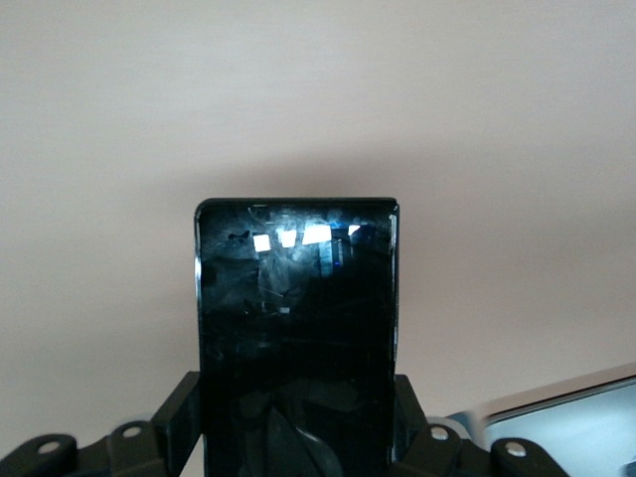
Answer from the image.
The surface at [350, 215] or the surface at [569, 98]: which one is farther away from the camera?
the surface at [569, 98]
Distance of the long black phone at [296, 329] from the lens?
13.5 centimetres
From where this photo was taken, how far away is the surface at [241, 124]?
28.2 centimetres
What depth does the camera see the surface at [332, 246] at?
13.2 centimetres
